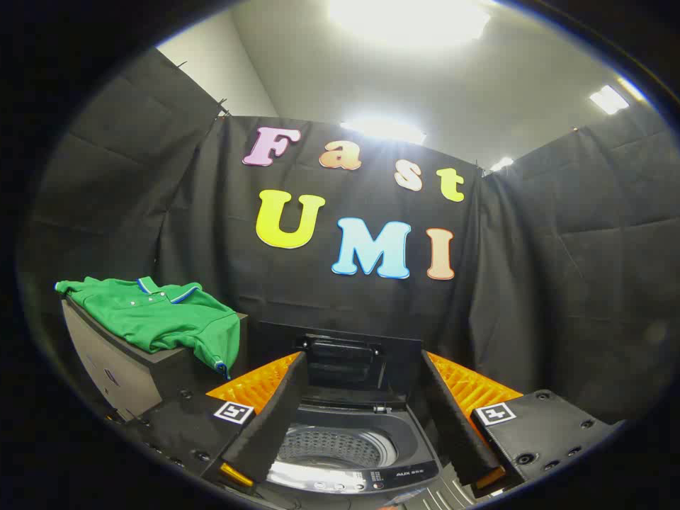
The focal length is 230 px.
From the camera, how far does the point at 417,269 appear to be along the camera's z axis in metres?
1.08

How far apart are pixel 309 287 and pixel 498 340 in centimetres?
89.0

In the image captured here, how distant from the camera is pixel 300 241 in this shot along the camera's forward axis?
1.08m

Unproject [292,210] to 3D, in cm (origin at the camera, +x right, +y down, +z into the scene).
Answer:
(-23.5, -24.9, 111.1)

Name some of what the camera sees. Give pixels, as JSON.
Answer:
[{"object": "green polo shirt", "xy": [160, 317]}, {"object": "grey box-like stand", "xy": [116, 368]}]

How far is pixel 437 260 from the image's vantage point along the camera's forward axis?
1.10 metres

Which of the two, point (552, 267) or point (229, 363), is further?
point (552, 267)

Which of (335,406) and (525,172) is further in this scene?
(525,172)

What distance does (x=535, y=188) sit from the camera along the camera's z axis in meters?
0.85

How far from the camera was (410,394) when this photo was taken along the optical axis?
0.45 metres

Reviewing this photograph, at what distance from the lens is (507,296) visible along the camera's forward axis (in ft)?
2.73

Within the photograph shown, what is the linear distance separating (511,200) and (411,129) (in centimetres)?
212.8

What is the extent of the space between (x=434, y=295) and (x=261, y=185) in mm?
1085

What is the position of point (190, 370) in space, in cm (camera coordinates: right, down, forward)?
(-22.0, 17.9, 23.6)

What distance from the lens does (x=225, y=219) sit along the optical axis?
102.5 cm

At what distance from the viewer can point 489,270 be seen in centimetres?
97.3

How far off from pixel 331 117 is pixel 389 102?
0.82 m

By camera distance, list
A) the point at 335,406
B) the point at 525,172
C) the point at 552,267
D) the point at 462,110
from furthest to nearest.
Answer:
the point at 462,110
the point at 525,172
the point at 552,267
the point at 335,406
